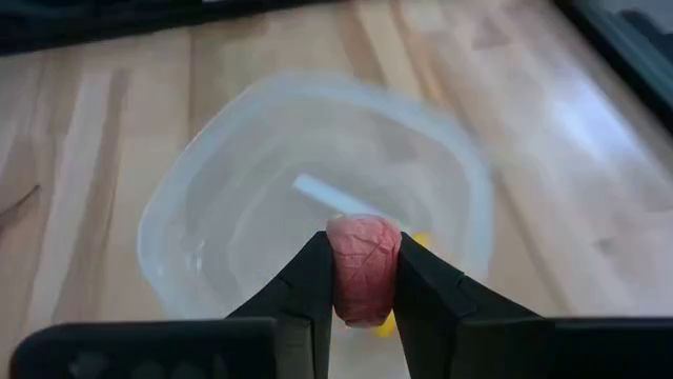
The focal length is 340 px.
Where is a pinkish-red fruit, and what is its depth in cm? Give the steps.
Location: (364, 266)
Endpoints: (363, 216), (363, 326)
Size in the image = 326 - 216 = 110 px
Real size ~ 3.0 cm
Distance = focal length * real size / size in the image = 340 * 3.0 / 110 = 9.3 cm
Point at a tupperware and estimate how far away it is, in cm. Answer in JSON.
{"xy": [210, 211], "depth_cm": 22.9}
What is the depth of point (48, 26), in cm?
31.2
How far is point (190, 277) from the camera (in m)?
0.210
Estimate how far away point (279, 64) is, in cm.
30.0
